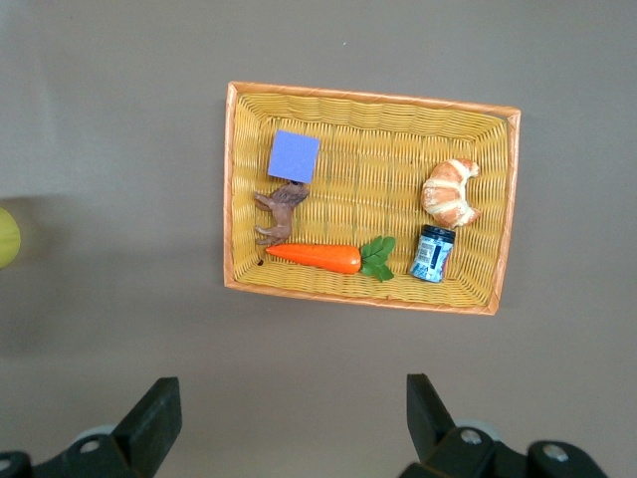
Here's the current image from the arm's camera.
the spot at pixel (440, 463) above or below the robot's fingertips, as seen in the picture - below
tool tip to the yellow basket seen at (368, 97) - 0.425 metres
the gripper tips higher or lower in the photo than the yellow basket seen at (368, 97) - lower
